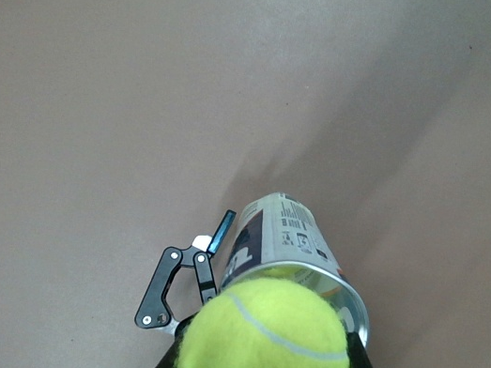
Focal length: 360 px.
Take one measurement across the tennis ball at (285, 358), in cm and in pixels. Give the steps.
True size: about 5.9 cm
Endpoints: (177, 358), (347, 358)
Size in pixels = 347 - 177 = 170 px
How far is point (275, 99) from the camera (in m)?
0.340
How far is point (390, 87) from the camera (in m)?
0.344
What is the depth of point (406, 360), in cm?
41.3
